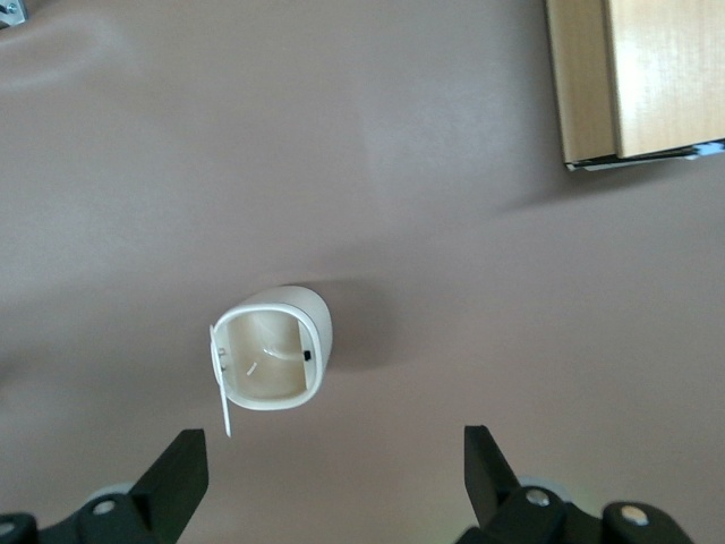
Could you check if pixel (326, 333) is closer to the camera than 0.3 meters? no
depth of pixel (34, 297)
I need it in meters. 0.666 meters
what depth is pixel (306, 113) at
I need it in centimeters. 58.8 centimeters
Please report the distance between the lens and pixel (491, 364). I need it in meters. 0.636 meters
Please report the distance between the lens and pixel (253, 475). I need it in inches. 27.5 inches
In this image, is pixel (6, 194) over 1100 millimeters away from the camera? no
